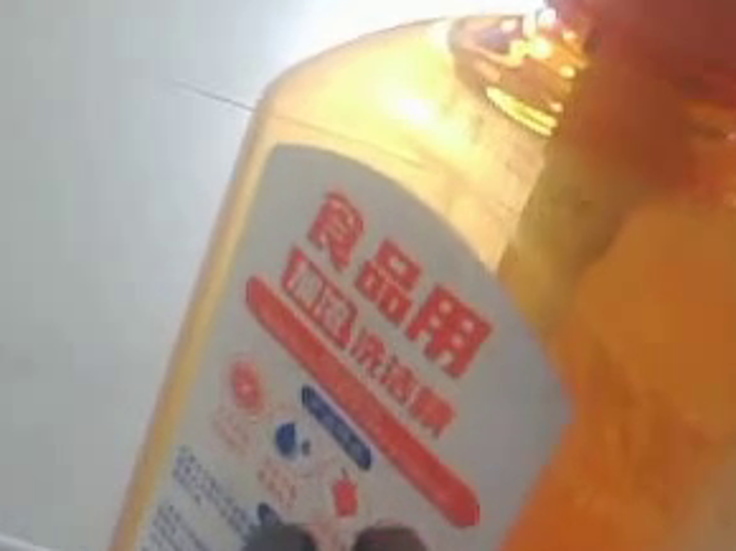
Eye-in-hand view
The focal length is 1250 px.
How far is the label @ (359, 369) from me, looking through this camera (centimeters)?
16.6 cm
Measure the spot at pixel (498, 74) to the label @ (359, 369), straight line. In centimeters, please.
4.3 cm
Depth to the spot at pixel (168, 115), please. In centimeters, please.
59.2 cm
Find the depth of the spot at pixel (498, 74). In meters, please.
0.162 m
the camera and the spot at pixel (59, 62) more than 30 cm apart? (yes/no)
Yes
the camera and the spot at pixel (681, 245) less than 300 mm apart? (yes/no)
Yes
